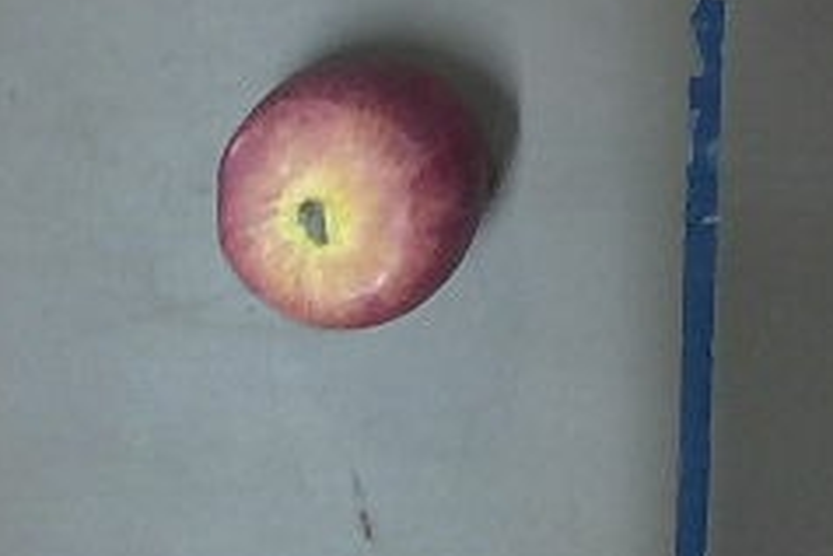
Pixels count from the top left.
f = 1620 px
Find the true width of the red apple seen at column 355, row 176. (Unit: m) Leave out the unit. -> 0.079
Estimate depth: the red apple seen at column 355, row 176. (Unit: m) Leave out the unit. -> 0.429
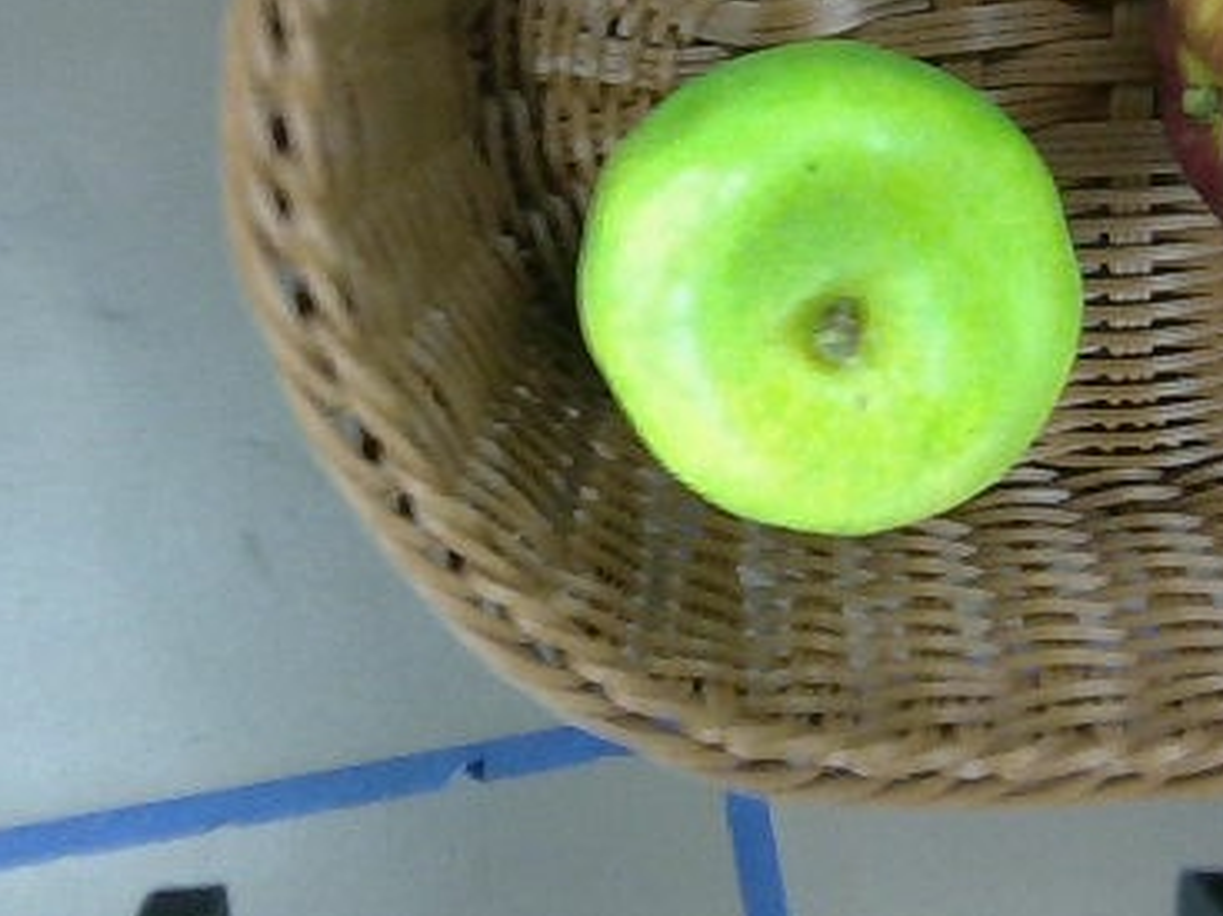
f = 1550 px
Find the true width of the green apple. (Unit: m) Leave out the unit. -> 0.076
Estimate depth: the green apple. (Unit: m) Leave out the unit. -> 0.235
